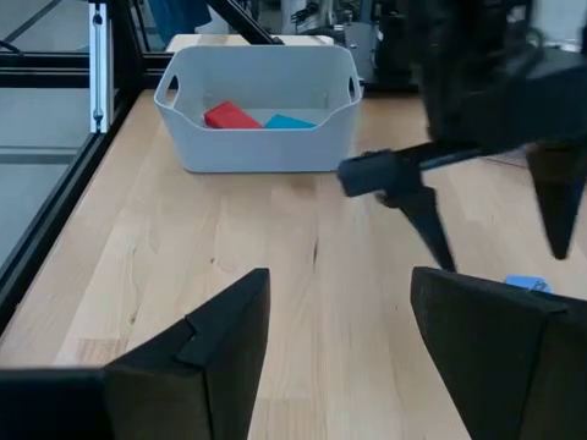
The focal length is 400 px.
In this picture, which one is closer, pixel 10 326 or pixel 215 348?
pixel 215 348

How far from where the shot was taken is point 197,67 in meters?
0.460

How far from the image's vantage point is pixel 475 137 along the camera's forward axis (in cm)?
20.9

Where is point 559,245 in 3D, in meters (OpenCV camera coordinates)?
(0.171, 0.016, 0.246)

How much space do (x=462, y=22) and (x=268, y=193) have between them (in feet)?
0.782

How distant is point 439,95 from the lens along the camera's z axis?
22.4 cm

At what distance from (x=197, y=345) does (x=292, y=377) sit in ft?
0.736

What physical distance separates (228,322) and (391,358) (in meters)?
0.235

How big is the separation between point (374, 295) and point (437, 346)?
0.230m

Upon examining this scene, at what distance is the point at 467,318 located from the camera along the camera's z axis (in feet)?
0.246

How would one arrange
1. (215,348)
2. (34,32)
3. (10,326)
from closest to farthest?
(215,348)
(10,326)
(34,32)

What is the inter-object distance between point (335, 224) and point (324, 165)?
0.075 meters

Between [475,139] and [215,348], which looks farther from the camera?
[475,139]

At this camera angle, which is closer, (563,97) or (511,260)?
(563,97)

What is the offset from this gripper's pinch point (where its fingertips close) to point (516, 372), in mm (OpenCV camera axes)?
(20, 6, -48)

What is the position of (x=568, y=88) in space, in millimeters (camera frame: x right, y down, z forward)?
(121, -58, 169)

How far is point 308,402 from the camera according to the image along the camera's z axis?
0.848 feet

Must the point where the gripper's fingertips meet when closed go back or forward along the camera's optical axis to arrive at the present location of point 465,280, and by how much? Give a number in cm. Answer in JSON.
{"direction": "back", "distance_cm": 2.2}

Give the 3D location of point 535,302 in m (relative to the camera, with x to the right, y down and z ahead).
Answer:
(0.040, 0.014, 0.064)

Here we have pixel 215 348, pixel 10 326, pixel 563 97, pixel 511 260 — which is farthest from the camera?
pixel 511 260

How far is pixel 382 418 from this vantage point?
0.251 m

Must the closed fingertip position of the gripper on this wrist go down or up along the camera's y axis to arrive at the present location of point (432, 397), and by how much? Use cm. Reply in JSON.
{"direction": "down", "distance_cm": 10.0}

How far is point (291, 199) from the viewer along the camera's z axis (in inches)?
15.51

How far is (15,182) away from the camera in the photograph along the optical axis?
1664 millimetres

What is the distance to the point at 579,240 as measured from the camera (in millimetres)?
352

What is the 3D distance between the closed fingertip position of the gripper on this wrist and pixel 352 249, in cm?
24.3

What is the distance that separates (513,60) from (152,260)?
0.298 m
